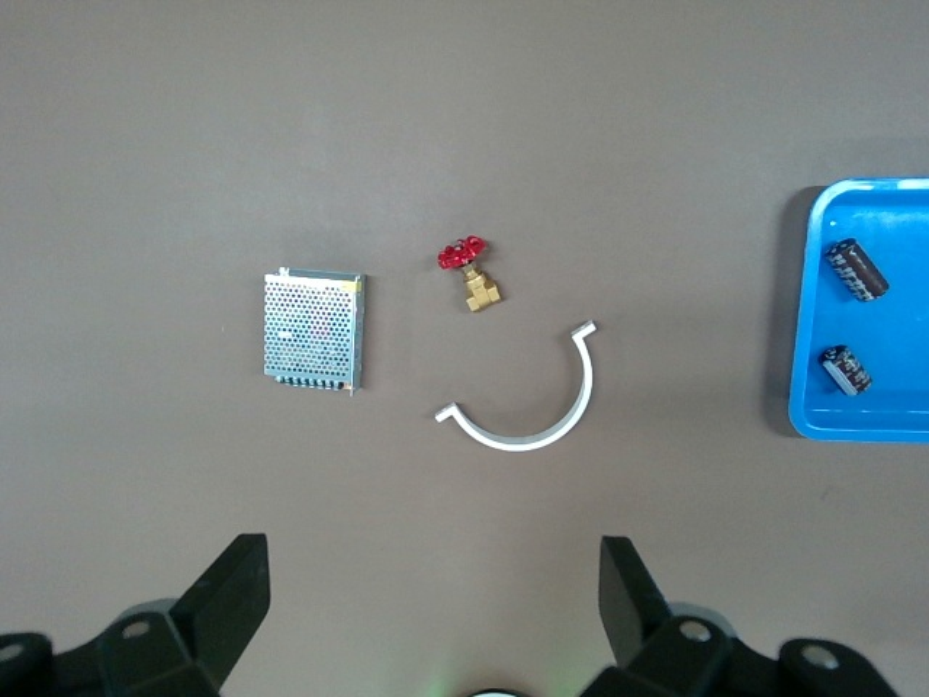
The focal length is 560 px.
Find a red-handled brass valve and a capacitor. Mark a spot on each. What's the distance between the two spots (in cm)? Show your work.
Red-handled brass valve: pixel (459, 254), depth ≈ 56.7 cm
Capacitor: pixel (846, 257), depth ≈ 54.8 cm
Offset in the image plane ≈ 38.1 cm
Depth offset = 56.7 - 54.8 = 1.9 cm
Distance = √(offset in the image plane² + depth offset²) = √(38.1² + 1.9²) = 38.1 cm
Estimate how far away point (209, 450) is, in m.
0.67
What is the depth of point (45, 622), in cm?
73.5
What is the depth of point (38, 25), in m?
0.60
